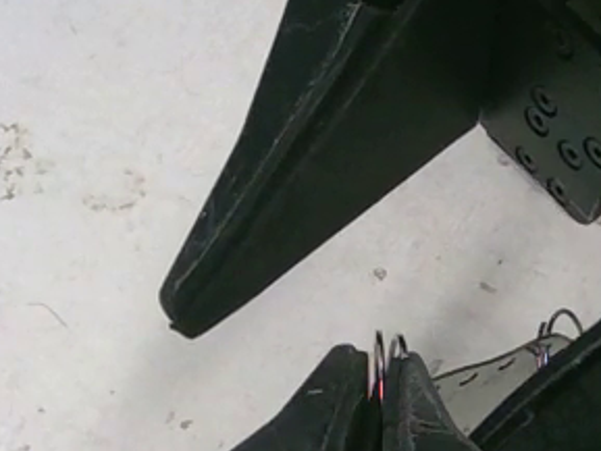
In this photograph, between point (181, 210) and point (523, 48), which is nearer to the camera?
point (523, 48)

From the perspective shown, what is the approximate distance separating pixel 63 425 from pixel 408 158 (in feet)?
0.65

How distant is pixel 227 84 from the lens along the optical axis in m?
0.41

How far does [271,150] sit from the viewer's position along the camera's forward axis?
15.5 centimetres

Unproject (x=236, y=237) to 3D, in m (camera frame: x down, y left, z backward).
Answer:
(0.002, 0.011, -0.162)

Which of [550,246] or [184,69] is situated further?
[184,69]

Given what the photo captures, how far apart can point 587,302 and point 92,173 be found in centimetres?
20.8

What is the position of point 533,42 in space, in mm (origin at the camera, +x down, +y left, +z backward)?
(-33, -42, -158)

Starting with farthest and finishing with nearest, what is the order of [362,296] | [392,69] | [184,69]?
[184,69], [362,296], [392,69]

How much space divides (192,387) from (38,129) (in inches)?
5.32

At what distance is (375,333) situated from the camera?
344 mm

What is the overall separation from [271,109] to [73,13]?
0.981ft

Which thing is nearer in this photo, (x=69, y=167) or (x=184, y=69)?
(x=69, y=167)

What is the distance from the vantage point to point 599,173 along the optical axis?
0.16m

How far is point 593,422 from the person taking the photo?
126 mm

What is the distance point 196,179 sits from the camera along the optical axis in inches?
15.01

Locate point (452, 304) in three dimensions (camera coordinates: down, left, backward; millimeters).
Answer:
(31, -60, -350)

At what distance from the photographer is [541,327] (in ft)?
1.13

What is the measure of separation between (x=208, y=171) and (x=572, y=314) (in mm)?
160

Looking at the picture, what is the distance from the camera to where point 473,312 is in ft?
1.14

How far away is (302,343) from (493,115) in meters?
0.17

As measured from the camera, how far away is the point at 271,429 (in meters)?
0.10

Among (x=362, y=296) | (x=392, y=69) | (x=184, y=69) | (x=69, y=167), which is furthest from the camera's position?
(x=184, y=69)
